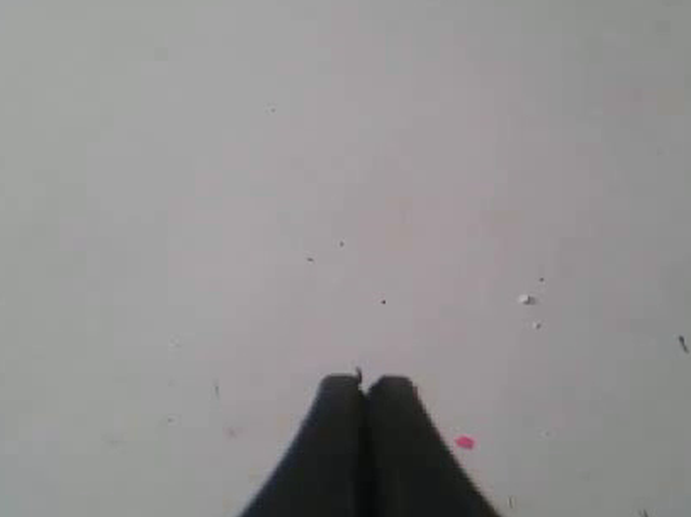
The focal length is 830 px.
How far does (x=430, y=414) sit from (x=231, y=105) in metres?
0.189

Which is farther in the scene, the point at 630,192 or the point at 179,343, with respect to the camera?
the point at 630,192

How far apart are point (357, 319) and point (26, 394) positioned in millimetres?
111

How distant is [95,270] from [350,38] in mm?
202

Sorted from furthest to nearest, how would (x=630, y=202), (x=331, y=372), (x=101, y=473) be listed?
1. (x=630, y=202)
2. (x=331, y=372)
3. (x=101, y=473)

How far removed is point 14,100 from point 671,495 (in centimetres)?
31.5

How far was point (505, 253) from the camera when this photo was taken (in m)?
0.331

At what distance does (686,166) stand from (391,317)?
171 mm

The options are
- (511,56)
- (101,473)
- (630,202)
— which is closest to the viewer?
(101,473)

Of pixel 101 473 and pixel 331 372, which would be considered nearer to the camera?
pixel 101 473

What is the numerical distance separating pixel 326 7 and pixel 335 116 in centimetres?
10.3

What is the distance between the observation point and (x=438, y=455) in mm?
93

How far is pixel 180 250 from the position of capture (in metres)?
0.320

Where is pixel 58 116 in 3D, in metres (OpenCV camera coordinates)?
(-0.129, -0.064, 0.377)

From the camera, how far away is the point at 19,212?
0.330 m

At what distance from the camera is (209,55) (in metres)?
0.422

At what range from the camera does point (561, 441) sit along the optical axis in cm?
26.9

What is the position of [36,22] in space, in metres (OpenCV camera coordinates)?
(-0.161, -0.123, 0.434)

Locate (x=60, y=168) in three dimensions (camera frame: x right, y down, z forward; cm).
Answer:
(-11.9, -3.8, 35.1)

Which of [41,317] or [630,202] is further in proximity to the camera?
[630,202]

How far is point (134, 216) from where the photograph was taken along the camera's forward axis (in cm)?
33.2

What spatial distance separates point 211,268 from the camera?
314mm

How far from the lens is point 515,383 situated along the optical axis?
28.4 cm
